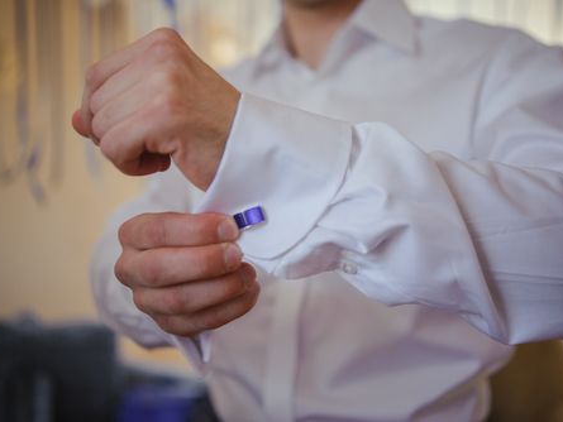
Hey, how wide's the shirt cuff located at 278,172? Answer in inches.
3.2 inches
